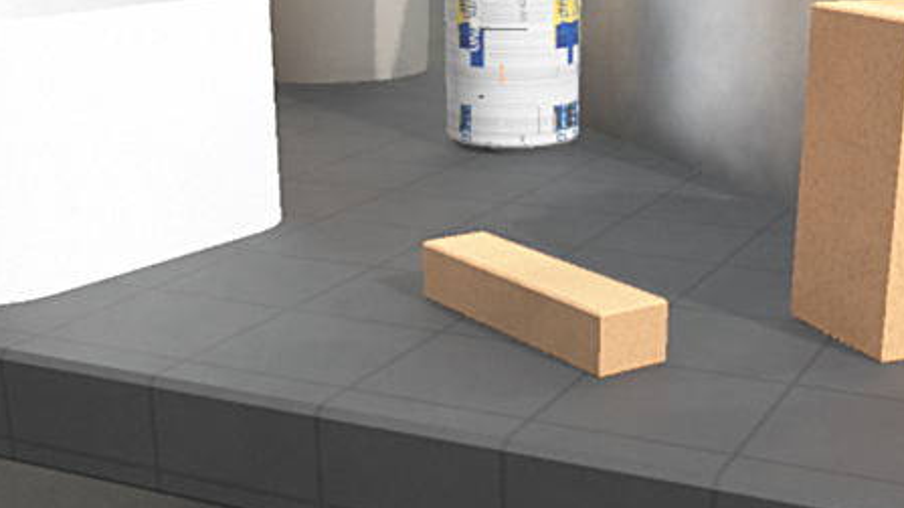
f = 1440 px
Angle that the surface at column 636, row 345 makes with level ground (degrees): 90
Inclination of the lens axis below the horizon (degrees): 15
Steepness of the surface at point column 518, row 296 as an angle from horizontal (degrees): 89
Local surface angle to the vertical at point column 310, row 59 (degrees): 4
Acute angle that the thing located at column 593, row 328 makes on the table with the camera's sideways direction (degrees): 58
